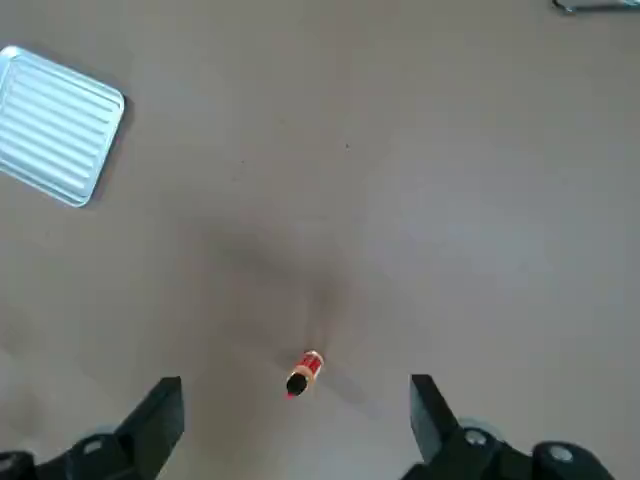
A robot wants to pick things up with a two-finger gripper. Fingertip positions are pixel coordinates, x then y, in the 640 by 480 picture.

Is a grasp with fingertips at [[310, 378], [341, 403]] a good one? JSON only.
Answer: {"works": false, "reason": "finger_hits_object"}

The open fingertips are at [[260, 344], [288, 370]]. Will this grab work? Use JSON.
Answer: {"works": false, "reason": "misses"}

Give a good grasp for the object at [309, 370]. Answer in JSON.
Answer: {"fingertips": [[288, 363], [319, 387]]}

